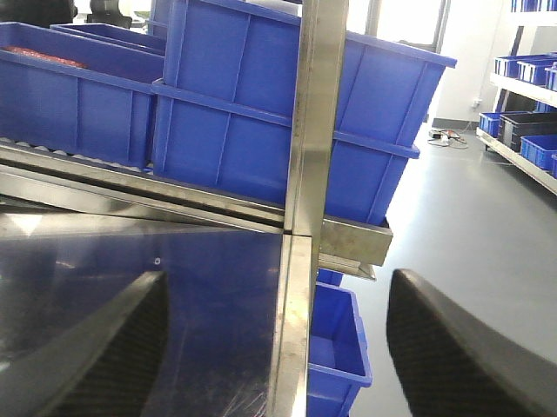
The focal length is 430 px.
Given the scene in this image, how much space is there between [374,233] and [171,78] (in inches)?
17.89

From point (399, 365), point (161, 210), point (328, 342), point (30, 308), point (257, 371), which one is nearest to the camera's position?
point (399, 365)

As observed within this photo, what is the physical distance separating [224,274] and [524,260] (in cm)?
240.4

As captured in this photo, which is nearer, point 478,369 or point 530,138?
point 478,369

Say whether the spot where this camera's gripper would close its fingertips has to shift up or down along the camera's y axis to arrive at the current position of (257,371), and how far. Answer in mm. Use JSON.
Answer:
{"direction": "down", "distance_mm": 154}

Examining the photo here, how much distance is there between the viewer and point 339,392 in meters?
1.057

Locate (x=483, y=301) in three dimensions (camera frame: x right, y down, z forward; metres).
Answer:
(0.988, 0.511, 2.077)

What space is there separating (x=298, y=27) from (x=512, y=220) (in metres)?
2.814

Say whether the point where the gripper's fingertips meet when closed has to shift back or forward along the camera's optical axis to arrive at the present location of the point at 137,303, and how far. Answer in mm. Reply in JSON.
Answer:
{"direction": "back", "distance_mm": 25}

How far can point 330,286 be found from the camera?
131.0 cm

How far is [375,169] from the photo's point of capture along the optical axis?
2.576 feet

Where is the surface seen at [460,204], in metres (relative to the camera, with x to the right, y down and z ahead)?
(1.352, 0.072, 3.185)

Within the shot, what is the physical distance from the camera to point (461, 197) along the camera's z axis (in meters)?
3.308

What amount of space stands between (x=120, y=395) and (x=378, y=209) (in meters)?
0.765

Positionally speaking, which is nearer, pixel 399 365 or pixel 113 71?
pixel 399 365

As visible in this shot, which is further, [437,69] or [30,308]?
[437,69]

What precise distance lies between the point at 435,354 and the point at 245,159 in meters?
0.718

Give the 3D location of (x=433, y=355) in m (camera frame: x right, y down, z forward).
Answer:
(0.032, 0.033, 0.089)

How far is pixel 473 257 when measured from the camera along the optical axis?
2472 millimetres

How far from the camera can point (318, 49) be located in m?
0.622

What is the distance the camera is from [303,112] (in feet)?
2.166

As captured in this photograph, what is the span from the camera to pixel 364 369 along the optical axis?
3.437 ft

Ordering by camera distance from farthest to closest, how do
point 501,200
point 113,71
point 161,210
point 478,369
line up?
point 501,200 > point 113,71 > point 161,210 > point 478,369

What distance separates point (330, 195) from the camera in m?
0.808

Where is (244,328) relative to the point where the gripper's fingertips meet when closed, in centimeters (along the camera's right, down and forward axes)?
(-3.9, 12.8, 38.6)

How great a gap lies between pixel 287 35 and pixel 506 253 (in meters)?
2.341

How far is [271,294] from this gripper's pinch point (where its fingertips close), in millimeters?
464
